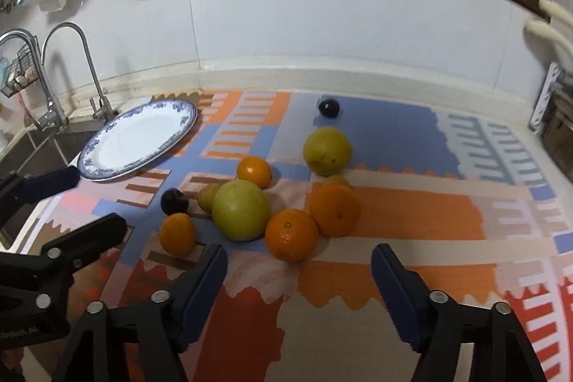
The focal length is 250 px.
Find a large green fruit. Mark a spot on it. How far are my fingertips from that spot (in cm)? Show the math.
Where the fingertips would meet: at (301, 247), depth ≈ 12.9 cm
Large green fruit: at (241, 210), depth ≈ 18.1 cm
Forward = object depth - fingertip depth = 18.1 - 12.9 = 5.2 cm
Right of the fingertips ≈ -4.4 cm
Down from the fingertips ≈ -1.3 cm
Distance = sqrt(forward^2 + right^2 + down^2) = sqrt(5.2^2 + (-4.4)^2 + (-1.3)^2) = 6.9 cm
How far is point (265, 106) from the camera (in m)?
0.376
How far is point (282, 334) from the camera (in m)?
0.144
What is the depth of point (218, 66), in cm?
42.5
